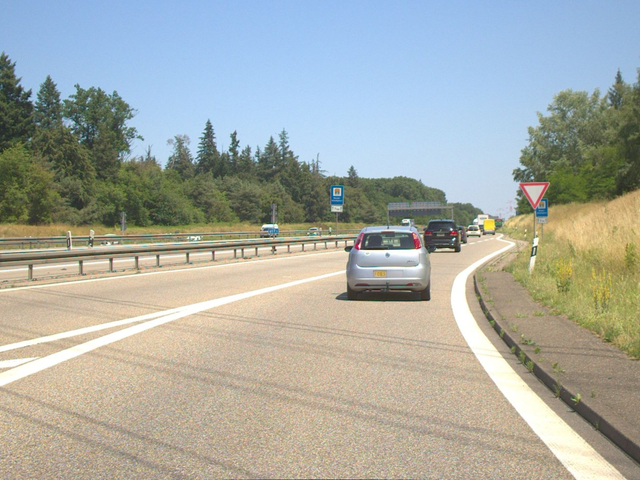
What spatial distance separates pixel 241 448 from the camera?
9.25m

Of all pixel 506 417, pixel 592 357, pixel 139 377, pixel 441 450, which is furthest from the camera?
pixel 592 357

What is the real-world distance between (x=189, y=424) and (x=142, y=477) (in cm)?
212

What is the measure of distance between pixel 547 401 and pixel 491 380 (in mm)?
1632

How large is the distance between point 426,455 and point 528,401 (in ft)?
10.4

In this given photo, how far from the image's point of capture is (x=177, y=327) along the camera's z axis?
19784 mm

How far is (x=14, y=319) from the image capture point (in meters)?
21.0

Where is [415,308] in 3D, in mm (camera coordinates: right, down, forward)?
(1729, 1230, 24791)

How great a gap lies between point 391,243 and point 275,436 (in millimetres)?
16392

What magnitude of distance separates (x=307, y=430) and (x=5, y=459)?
2394mm

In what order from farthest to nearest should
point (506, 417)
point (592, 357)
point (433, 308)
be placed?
point (433, 308), point (592, 357), point (506, 417)

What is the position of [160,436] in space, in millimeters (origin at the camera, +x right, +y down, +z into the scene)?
(-1135, 1387, 9743)

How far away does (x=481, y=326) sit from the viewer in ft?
67.7

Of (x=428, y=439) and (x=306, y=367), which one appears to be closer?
(x=428, y=439)

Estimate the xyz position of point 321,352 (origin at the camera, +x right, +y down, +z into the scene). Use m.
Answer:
(0.02, 1.33, 16.25)

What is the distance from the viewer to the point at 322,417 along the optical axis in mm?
10897

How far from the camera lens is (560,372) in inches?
530

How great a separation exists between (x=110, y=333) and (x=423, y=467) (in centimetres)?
1072

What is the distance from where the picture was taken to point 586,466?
8.83 meters

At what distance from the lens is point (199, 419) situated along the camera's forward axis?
10.6 meters

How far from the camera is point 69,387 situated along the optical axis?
12556mm

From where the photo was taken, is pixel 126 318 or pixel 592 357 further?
pixel 126 318

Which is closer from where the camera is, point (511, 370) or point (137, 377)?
point (137, 377)
